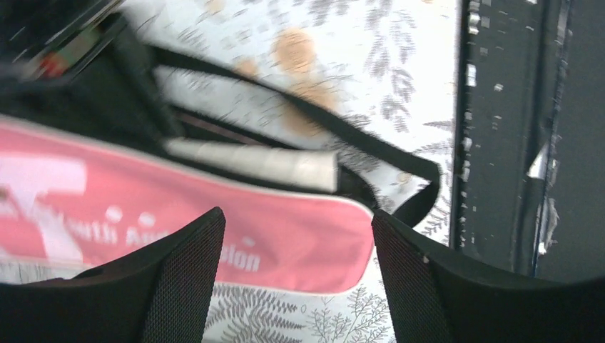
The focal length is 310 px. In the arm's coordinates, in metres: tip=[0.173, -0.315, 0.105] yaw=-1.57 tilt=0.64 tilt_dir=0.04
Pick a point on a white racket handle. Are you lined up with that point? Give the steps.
White racket handle: pixel (303, 168)
Going straight down, the gripper lands at: (303, 181)
Offset right in the image ~ -0.001 m
Offset up in the image ~ 0.009 m
Image right, in the arm's axes = (cos(yaw), sin(yaw)) = (cos(-1.57), sin(-1.57)) = (0.001, -1.000)
Image up, in the arm's axes = (-sin(yaw), cos(yaw)) = (1.000, 0.001)
Move = offset right * image right + offset up * image up = -0.001 * (0.001, -1.000) + 0.009 * (1.000, 0.001) = (0.009, 0.001) m
Goal = tip + move = (0.173, -0.315) + (0.009, 0.001) = (0.182, -0.314) m
Length of the move = sqrt(0.009**2 + 0.001**2) = 0.009 m
Lined up (within 0.02 m)? 0.009 < 0.02, so yes
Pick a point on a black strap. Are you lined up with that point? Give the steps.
Black strap: pixel (412, 211)
Going straight down, the gripper lands at: (303, 181)
Offset right in the image ~ 0.083 m
Offset up in the image ~ -0.029 m
Image right, in the arm's axes = (cos(yaw), sin(yaw)) = (cos(-1.57), sin(-1.57)) = (0.001, -1.000)
Image up, in the arm's axes = (-sin(yaw), cos(yaw)) = (1.000, 0.001)
Move = offset right * image right + offset up * image up = 0.083 * (0.001, -1.000) + (-0.029) * (1.000, 0.001) = (-0.029, -0.083) m
Goal = tip + move = (0.173, -0.315) + (-0.029, -0.083) = (0.144, -0.398) m
Length of the move = sqrt((-0.029)**2 + (-0.083)**2) = 0.088 m
Lined up (within 0.02 m)? 0.088 >= 0.02, so no
